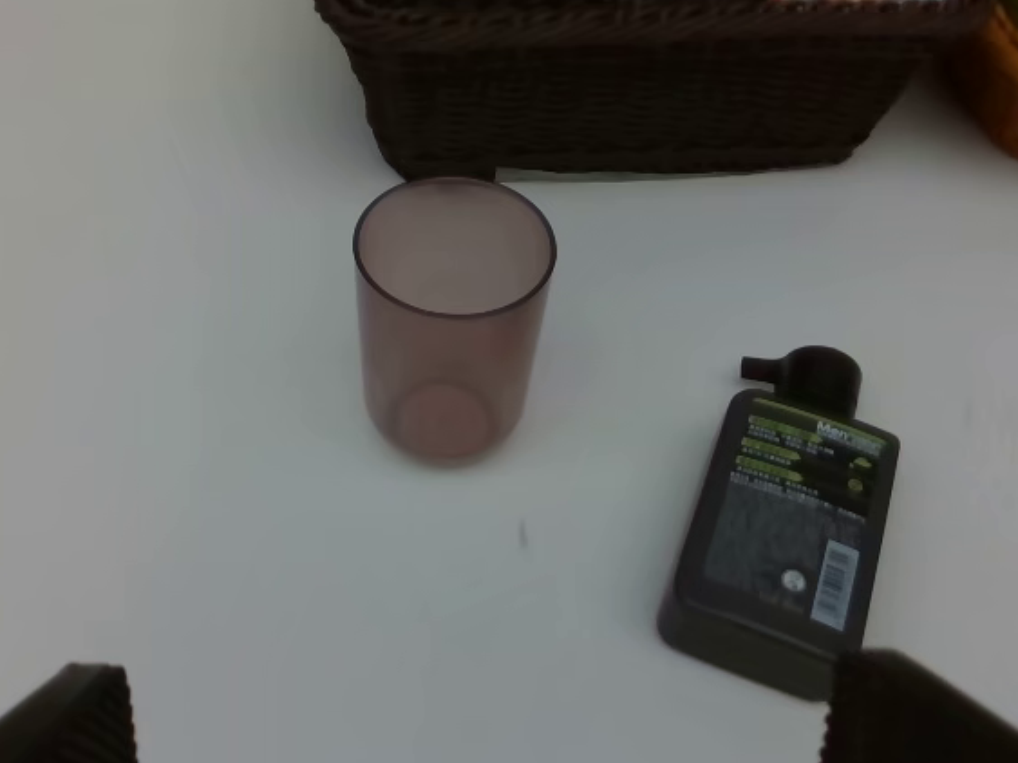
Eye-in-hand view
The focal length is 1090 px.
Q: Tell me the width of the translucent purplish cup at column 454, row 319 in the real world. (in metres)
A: 0.065
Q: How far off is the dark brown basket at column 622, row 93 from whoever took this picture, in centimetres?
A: 48.2
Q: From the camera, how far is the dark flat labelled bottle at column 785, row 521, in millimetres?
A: 389
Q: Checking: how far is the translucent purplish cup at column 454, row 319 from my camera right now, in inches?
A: 13.9
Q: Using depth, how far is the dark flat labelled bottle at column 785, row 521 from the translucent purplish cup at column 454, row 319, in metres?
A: 0.140
